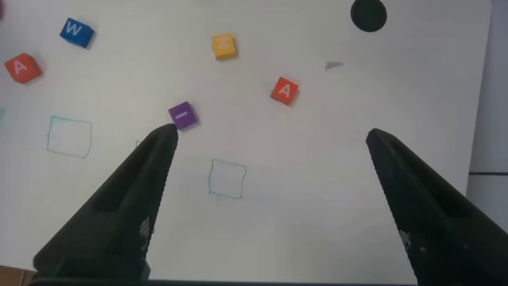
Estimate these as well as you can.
Looking at the purple block, how wide is it?
approx. 1.2 inches
How far away from the viewer does the purple block sit?
approx. 14.0 inches
